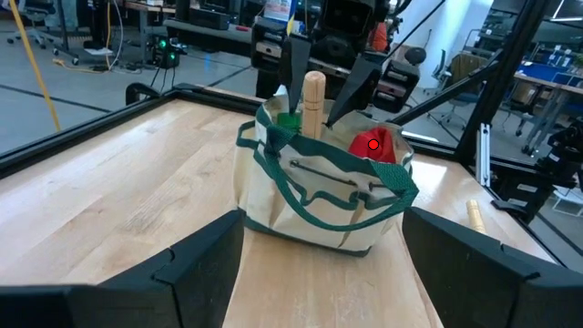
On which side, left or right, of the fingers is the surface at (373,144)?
right
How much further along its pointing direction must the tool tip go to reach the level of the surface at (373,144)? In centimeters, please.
18.9
